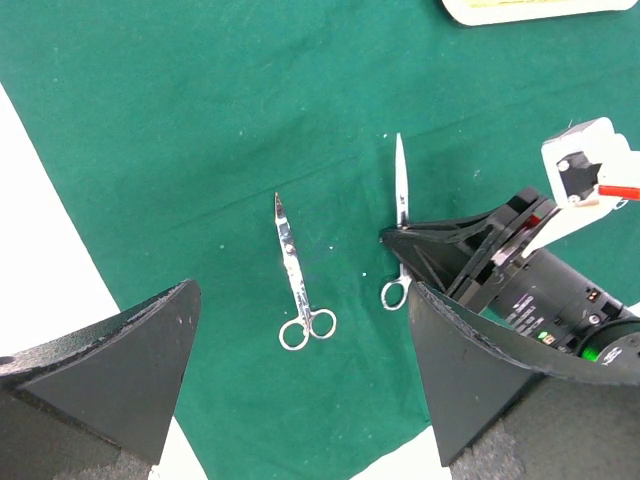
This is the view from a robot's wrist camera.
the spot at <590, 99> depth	41.4 centimeters
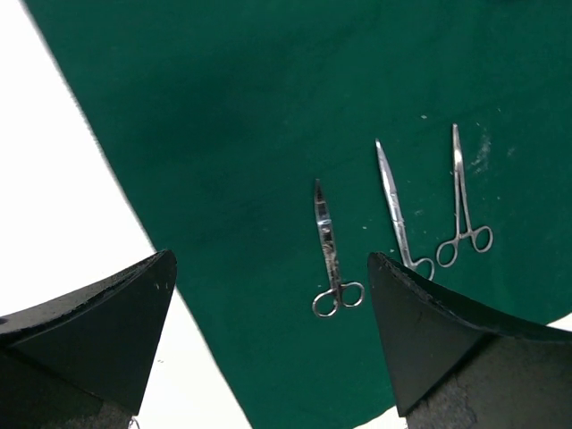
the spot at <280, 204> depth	28.6 centimeters
